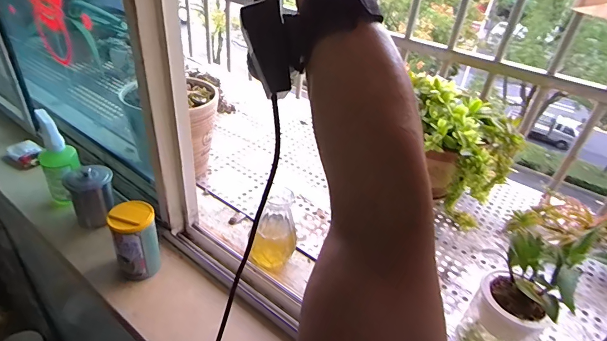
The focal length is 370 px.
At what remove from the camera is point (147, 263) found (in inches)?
23.21

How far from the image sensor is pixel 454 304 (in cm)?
68.6

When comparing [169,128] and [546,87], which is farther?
[546,87]

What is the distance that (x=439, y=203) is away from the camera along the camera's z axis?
940 millimetres

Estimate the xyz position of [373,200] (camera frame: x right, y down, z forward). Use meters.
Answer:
(0.043, 0.018, 0.227)

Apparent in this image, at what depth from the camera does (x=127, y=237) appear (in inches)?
21.43

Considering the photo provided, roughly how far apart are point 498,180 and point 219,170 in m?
0.680

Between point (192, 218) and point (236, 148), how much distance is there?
354mm

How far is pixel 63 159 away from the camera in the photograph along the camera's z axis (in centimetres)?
68.0

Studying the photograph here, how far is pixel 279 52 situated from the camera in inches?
11.09

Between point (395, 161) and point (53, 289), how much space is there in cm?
190.0

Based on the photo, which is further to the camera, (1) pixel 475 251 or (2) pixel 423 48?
(2) pixel 423 48

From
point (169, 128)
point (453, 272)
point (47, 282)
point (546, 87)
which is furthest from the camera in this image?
point (47, 282)

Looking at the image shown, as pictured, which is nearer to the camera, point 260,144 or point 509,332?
point 509,332

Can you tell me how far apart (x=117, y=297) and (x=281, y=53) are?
491 millimetres

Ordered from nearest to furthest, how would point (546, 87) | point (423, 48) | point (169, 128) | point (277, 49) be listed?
point (277, 49)
point (169, 128)
point (546, 87)
point (423, 48)

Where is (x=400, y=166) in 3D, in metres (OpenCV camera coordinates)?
(0.058, -0.002, 0.225)

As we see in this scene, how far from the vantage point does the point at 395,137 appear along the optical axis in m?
0.228

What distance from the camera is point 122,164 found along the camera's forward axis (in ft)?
2.634

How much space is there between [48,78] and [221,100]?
60.0cm

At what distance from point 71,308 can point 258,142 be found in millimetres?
1261

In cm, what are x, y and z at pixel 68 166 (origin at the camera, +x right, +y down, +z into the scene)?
(-44.1, -0.7, 68.6)

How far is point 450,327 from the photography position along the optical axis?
0.653 metres
